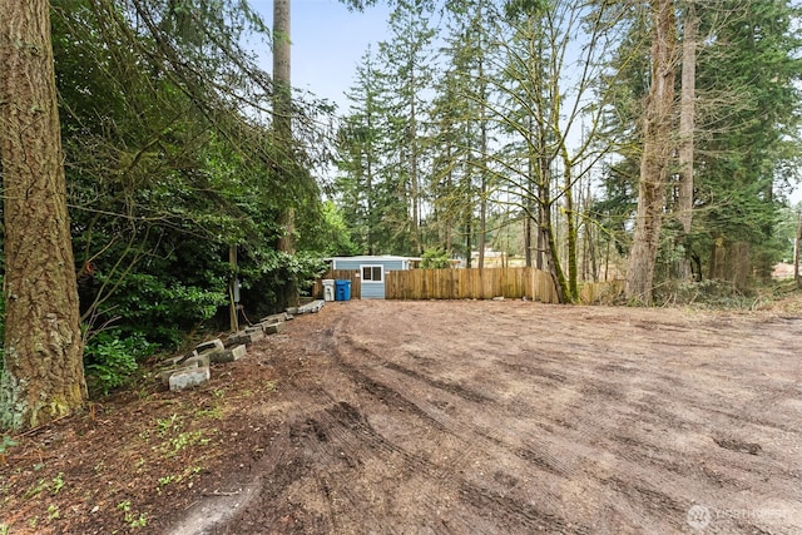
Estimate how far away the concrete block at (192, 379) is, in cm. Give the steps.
Edges: (168, 384), (210, 371)
True span: about 38.6 cm
Span in the image = sqrt((210 - 168)^2 + (384 - 371)^2) = 44 px
Focal length: about 330 px
Distance from the camera = focal length * true span / span in the image = 330 * 38.6 / 44 = 289.5 cm
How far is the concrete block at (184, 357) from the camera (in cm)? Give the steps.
Edges: (169, 364), (197, 352)
True span: about 36.8 cm
Span in the image = sqrt((197 - 169)^2 + (364 - 352)^2) = 30 px
Distance from the camera = focal length * true span / span in the image = 330 * 36.8 / 30 = 404.8 cm
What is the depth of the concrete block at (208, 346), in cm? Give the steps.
Edges: (194, 349), (223, 343)
True span: about 37.2 cm
Span in the image = sqrt((223 - 194)^2 + (349 - 343)^2) = 30 px
Distance from the camera = focal length * true span / span in the image = 330 * 37.2 / 30 = 409.2 cm
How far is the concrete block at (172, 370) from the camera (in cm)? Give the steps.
Edges: (162, 384), (193, 364)
True span: about 34.7 cm
Span in the image = sqrt((193 - 162)^2 + (384 - 364)^2) = 37 px
Distance from the camera = focal length * true span / span in the image = 330 * 34.7 / 37 = 309.5 cm
